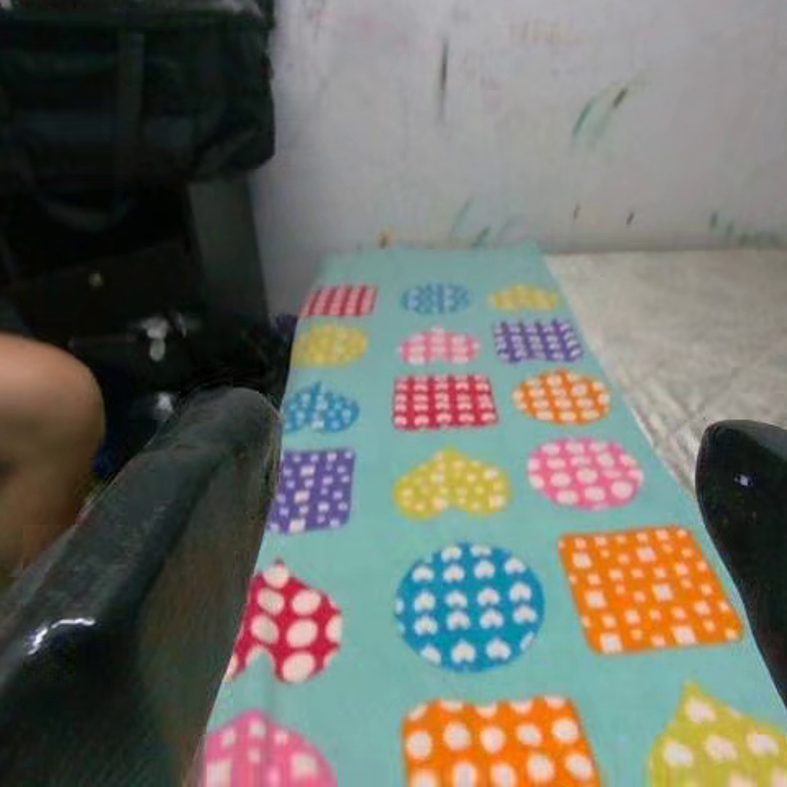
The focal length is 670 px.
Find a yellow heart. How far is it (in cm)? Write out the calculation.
Location: (454, 479)
Edge pixels: (395, 487), (508, 478)
Size in pixels = sqrt((508 - 395)^2 + (487 - 478)^2) = 113 px
Physical size ≈ 12.2 cm
Depth = focal length * physical size / size in pixels = 670 * 12.2 / 113 = 72.3 cm
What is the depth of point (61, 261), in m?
0.996
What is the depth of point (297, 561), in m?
0.620
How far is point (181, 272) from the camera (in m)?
1.014
